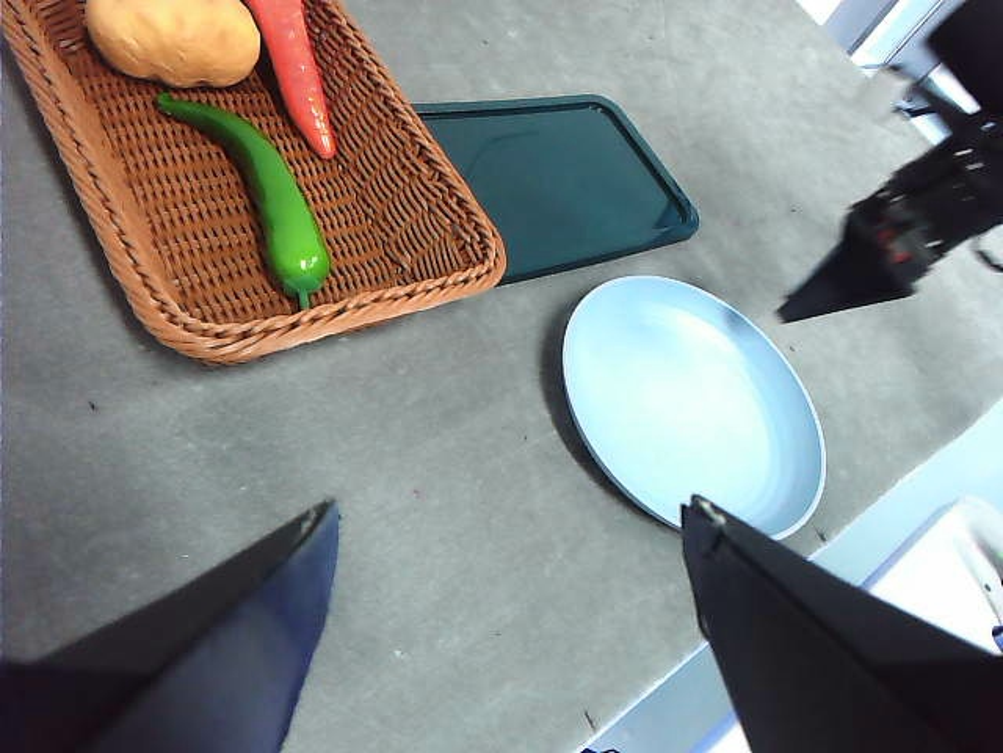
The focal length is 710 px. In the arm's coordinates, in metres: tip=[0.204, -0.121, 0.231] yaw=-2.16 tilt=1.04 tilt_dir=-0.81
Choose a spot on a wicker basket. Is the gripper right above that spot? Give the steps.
Wicker basket: pixel (157, 306)
Where the gripper would land: (324, 740)
Offset right in the image ~ -0.105 m
Offset up in the image ~ 0.148 m
Image right, in the arm's axes = (cos(yaw), sin(yaw)) = (cos(-2.16), sin(-2.16)) = (-0.556, -0.831)
Image up, in the arm's axes = (-sin(yaw), cos(yaw)) = (0.831, -0.556)
Move = offset right * image right + offset up * image up = -0.105 * (-0.556, -0.831) + 0.148 * (0.831, -0.556) = (0.181, 0.005) m
Goal = tip + move = (0.204, -0.121) + (0.181, 0.005) = (0.385, -0.116) m
Distance to move = sqrt(0.181**2 + 0.005**2) = 0.181 m
Lined up (within 0.02 m)? 0.181 >= 0.02, so no
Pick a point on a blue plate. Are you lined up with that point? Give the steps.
Blue plate: pixel (690, 399)
Where the gripper would land: (324, 740)
Offset right in the image ~ 0.215 m
Offset up in the image ~ 0.227 m
Image right, in the arm's axes = (cos(yaw), sin(yaw)) = (cos(-2.16), sin(-2.16)) = (-0.556, -0.831)
Image up, in the arm's axes = (-sin(yaw), cos(yaw)) = (0.831, -0.556)
Move = offset right * image right + offset up * image up = 0.215 * (-0.556, -0.831) + 0.227 * (0.831, -0.556) = (0.069, -0.305) m
Goal = tip + move = (0.204, -0.121) + (0.069, -0.305) = (0.273, -0.426) m
Distance to move = sqrt(0.069**2 + (-0.305)**2) = 0.313 m
Lined up (within 0.02 m)? 0.313 >= 0.02, so no
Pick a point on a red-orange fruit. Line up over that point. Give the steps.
Red-orange fruit: pixel (300, 71)
Where the gripper would land: (324, 740)
Offset right in the image ~ -0.081 m
Offset up in the image ~ 0.357 m
Image right, in the arm's axes = (cos(yaw), sin(yaw)) = (cos(-2.16), sin(-2.16)) = (-0.556, -0.831)
Image up, in the arm's axes = (-sin(yaw), cos(yaw)) = (0.831, -0.556)
Move = offset right * image right + offset up * image up = -0.081 * (-0.556, -0.831) + 0.357 * (0.831, -0.556) = (0.342, -0.131) m
Goal = tip + move = (0.204, -0.121) + (0.342, -0.131) = (0.546, -0.252) m
Distance to move = sqrt(0.342**2 + (-0.131)**2) = 0.366 m
Already lined up (within 0.02 m)? 0.366 >= 0.02, so no
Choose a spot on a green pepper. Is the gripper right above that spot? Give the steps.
Green pepper: pixel (267, 187)
Where the gripper would land: (324, 740)
Offset right in the image ~ -0.081 m
Offset up in the image ~ 0.261 m
Image right, in the arm's axes = (cos(yaw), sin(yaw)) = (cos(-2.16), sin(-2.16)) = (-0.556, -0.831)
Image up, in the arm's axes = (-sin(yaw), cos(yaw)) = (0.831, -0.556)
Move = offset right * image right + offset up * image up = -0.081 * (-0.556, -0.831) + 0.261 * (0.831, -0.556) = (0.262, -0.078) m
Goal = tip + move = (0.204, -0.121) + (0.262, -0.078) = (0.466, -0.199) m
Distance to move = sqrt(0.262**2 + (-0.078)**2) = 0.273 m
Lined up (within 0.02 m)? 0.273 >= 0.02, so no
